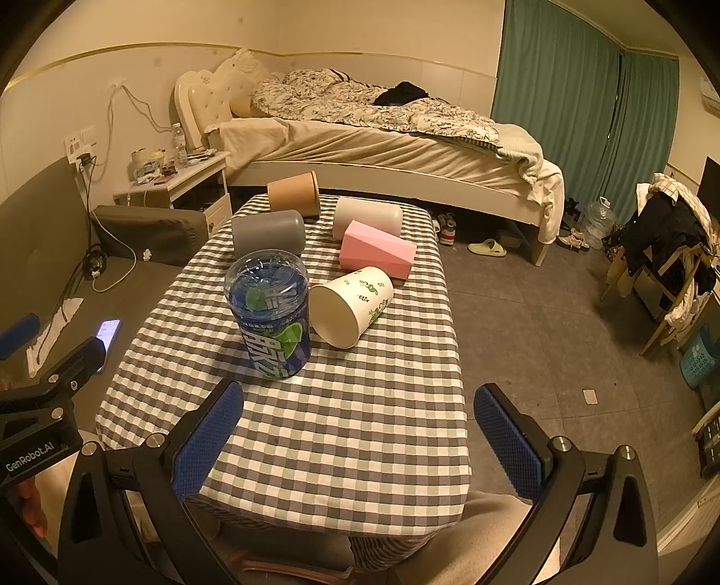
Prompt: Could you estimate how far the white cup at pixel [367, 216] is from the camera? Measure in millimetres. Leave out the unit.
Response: 401

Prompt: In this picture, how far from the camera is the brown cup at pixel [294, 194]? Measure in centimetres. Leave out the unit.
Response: 44.6

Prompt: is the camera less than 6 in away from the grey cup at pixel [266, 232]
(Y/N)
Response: N

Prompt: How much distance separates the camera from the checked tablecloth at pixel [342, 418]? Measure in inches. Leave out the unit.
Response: 9.4

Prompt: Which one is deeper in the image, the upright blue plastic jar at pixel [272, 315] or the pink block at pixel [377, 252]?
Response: pink block

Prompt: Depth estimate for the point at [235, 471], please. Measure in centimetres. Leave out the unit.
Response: 18.8

